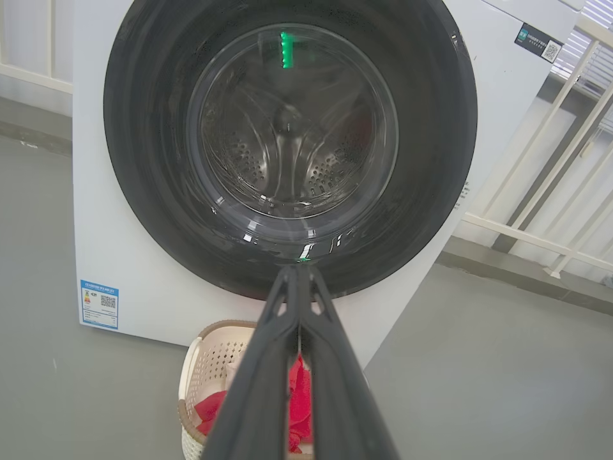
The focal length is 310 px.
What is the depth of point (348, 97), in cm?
43.0
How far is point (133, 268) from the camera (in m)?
0.542
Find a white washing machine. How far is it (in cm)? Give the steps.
Location: (296, 125)
Edge pixels: (73, 183), (482, 183)
Span in the image = 482 - 73 = 409 px
Actual span ≈ 63.2 cm
Depth = focal length · actual span / span in the image = 310 · 63.2 / 409 = 47.9 cm
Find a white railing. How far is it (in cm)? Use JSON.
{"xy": [546, 240], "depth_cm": 159.6}
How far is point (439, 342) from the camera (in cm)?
98.0
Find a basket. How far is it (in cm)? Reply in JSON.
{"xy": [219, 342], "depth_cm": 58.6}
